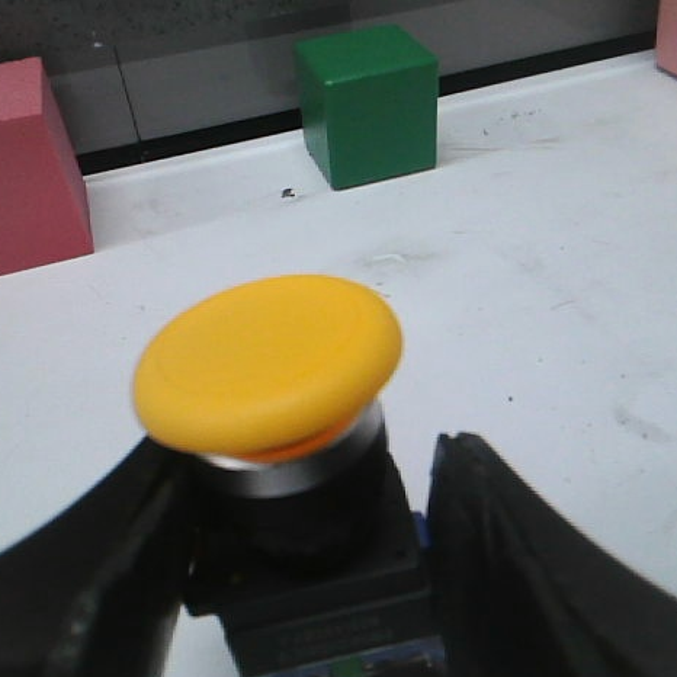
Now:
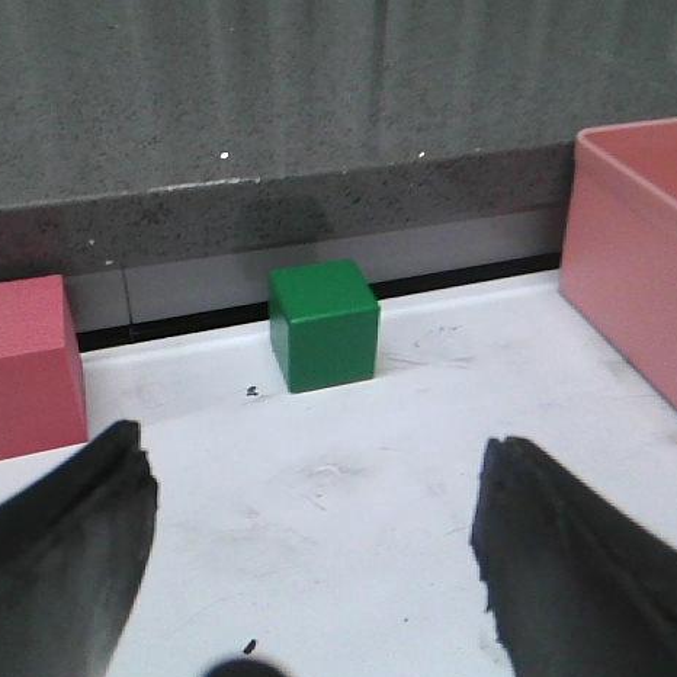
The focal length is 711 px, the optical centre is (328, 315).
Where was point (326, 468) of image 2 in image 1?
[387, 257]
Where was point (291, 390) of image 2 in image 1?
[334, 187]
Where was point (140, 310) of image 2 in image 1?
[147, 120]
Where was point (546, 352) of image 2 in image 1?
[651, 123]
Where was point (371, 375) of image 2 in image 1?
[432, 165]
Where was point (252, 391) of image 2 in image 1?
[287, 193]
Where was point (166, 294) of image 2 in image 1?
[175, 94]
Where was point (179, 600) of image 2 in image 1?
hidden
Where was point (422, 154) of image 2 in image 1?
out of view
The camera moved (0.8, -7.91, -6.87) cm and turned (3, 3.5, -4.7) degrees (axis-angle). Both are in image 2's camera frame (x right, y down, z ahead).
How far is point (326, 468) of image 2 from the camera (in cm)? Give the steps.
In image 1: (387, 257)
Lens distortion: small
Without the rotation = (387, 257) rotated by (-3, -3.5, 4.7) degrees = (346, 298)
Parallax in y = 298 - 468 = -170 px
Pixels from centre = 298 - 315 = -17 px
Depth = (focal length * move down - pixels from centre * move ahead) / parallax = (711 * (-7.91) - (-17) * (-6.87)) / (-170) = (-5624.01 - 116.79) / (-170) = -5740.8 / (-170) = 33.8 cm
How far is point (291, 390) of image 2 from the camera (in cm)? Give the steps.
In image 1: (334, 187)
Lens distortion: small
Without the rotation = (334, 187) rotated by (-3, -3.5, 4.7) degrees = (300, 224)
Parallax in y = 224 - 390 = -166 px
Pixels from centre = 224 - 315 = -91 px
Depth = (focal length * move down - pixels from centre * move ahead) / parallax = (711 * (-7.91) - (-91) * (-6.87)) / (-166) = (-5624.01 - 625.17) / (-166) = -6249.18 / (-166) = 37.6 cm
